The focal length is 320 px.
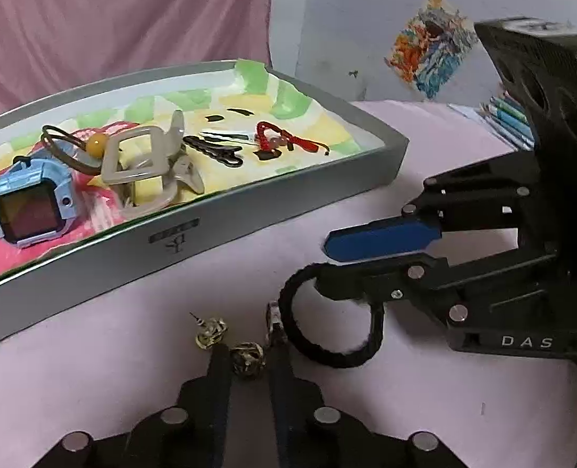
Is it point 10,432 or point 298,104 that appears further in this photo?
point 298,104

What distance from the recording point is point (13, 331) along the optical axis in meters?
0.10

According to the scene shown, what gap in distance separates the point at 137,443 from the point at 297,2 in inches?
64.06

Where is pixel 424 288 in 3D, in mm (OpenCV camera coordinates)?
(52, 19, 113)

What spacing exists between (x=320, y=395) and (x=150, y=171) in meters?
0.13

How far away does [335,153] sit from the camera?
0.810 ft

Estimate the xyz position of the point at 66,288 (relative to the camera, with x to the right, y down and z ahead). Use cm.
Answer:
(-9.2, 2.1, 11.0)

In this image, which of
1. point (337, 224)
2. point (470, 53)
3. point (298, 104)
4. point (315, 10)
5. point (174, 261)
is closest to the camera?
point (174, 261)

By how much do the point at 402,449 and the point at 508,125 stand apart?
621 millimetres

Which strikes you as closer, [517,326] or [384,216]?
[517,326]

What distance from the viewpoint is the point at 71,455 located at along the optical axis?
4.7 cm

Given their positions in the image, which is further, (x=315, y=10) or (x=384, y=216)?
(x=315, y=10)

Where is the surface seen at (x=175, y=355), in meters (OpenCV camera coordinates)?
(-0.045, 0.049, 0.117)

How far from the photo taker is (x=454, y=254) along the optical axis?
198 millimetres

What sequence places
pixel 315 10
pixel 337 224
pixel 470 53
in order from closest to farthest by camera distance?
pixel 337 224 < pixel 470 53 < pixel 315 10

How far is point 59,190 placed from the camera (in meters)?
0.13

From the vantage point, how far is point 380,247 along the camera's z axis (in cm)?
15.9

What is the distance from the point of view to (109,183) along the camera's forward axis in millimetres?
142

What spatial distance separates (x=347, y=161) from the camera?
0.592 ft

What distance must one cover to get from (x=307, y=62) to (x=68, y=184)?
5.006 ft

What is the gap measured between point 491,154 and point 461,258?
0.895 feet

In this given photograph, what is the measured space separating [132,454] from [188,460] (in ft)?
0.04

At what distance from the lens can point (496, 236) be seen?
0.753 ft
